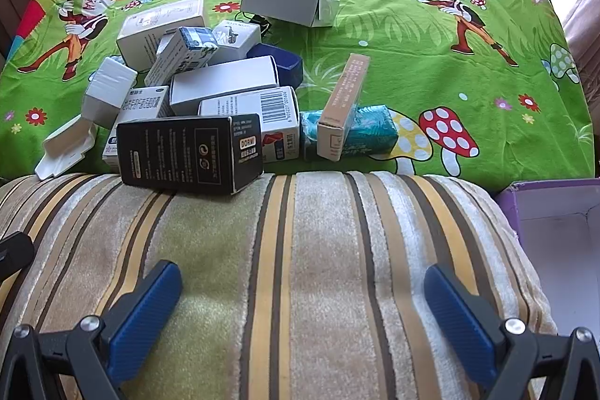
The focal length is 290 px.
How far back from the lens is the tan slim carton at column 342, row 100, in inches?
~7 inches.
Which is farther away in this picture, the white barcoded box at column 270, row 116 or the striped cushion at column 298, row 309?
The white barcoded box.
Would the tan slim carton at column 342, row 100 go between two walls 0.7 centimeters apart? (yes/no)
No.
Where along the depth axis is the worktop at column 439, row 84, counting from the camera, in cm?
~26 centimeters.
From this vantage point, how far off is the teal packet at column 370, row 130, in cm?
~20 centimeters.
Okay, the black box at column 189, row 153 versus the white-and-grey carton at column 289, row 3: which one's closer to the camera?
The black box.
